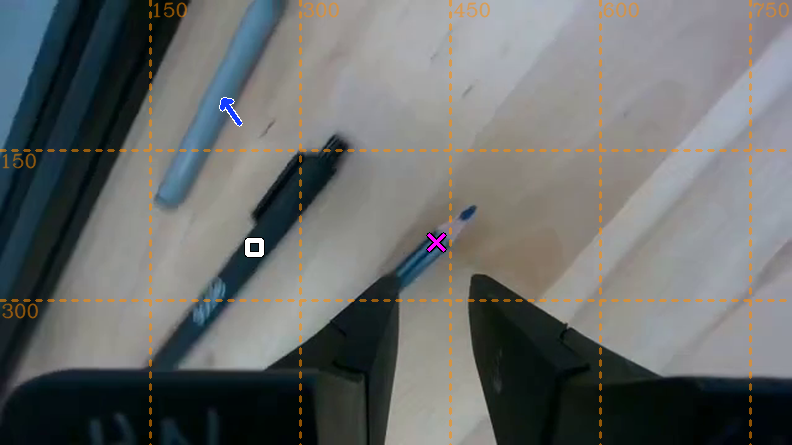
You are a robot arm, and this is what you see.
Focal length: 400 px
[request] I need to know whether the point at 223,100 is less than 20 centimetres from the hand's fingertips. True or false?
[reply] True
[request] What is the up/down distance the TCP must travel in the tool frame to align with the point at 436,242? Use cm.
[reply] 0.7 centimetres up
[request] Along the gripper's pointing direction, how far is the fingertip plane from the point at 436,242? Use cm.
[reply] 2.1 centimetres
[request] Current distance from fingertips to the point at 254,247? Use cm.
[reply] 6.5 centimetres
